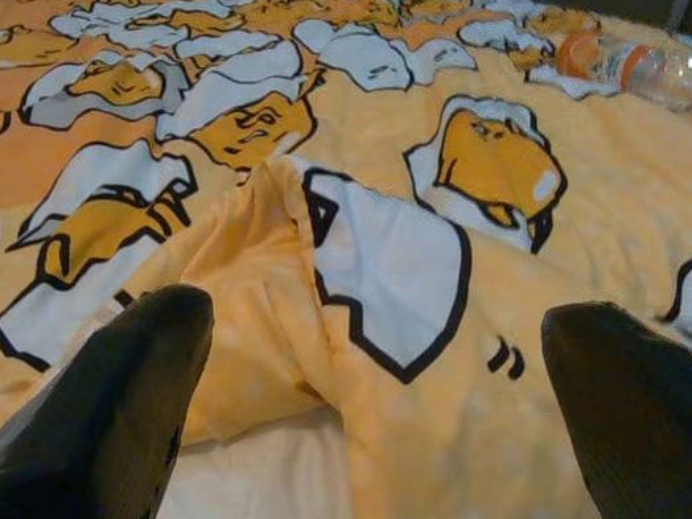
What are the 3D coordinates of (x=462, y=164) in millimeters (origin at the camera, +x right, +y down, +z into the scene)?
(85, -70, 397)

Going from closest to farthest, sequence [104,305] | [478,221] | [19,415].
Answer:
[19,415], [104,305], [478,221]

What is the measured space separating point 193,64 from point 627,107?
45.9 cm

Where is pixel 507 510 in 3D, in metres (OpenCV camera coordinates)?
(0.065, 0.101, 0.216)

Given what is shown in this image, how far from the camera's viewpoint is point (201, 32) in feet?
2.362

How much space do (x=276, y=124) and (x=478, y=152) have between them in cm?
17.8

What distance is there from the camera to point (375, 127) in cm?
46.4

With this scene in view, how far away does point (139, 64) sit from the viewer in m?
0.603

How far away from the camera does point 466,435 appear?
0.215m

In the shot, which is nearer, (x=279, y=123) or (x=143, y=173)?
(x=143, y=173)

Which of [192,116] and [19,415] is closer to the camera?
[19,415]

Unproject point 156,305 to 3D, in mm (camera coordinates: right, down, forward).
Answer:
(-32, 8, 88)

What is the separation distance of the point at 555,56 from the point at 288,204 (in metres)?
0.494

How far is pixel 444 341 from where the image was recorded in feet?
0.767

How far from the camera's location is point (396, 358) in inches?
8.73

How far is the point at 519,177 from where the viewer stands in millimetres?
401

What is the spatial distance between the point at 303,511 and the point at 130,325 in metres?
0.162

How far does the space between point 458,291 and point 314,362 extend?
78mm

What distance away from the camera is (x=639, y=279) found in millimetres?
346

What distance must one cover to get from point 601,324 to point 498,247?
0.200 m

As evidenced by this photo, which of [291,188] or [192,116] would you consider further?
[192,116]

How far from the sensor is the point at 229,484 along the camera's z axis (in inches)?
8.66

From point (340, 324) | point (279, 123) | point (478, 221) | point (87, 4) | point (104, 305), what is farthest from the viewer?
point (87, 4)
